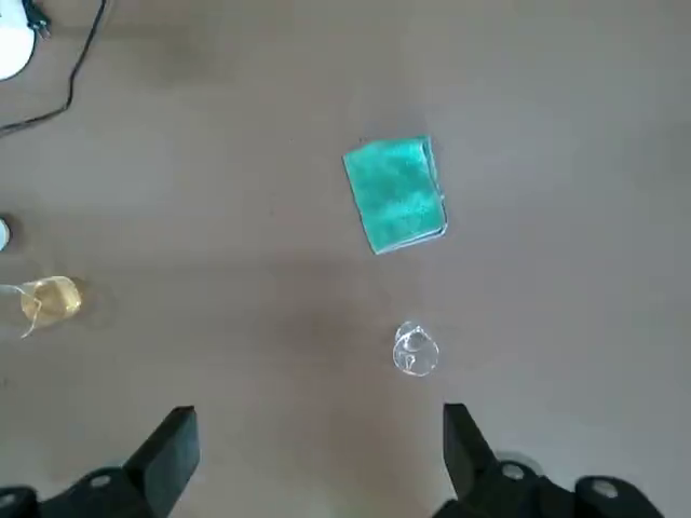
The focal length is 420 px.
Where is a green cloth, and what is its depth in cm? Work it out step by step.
Location: (394, 192)
Edges: (383, 140), (414, 243)
Apparent size = sqrt((414 - 383)^2 + (243 - 140)^2) = 108 px
Real size ≈ 14.8 cm
Depth = focal length * real size / apparent size = 420 * 14.8 / 108 = 57.6 cm
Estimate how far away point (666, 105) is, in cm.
53.6
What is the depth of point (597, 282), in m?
0.578
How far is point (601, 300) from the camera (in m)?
0.581
